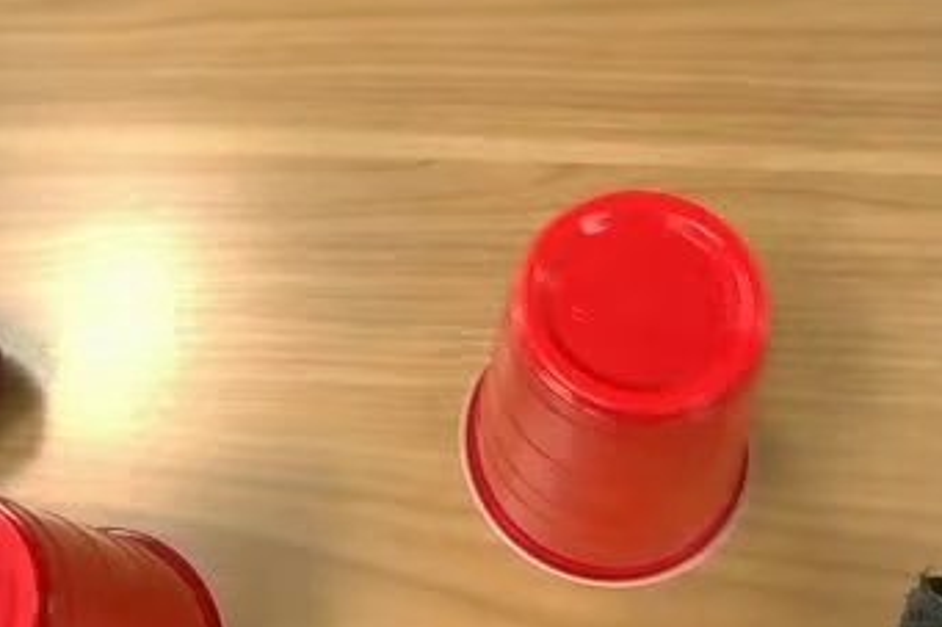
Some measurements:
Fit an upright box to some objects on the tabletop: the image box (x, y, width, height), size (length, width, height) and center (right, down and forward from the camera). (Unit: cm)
- red plastic cup: [464, 191, 304, 395]; [7.6, 7.5, 11.4]; [3.7, 3.1, 31.8] cm

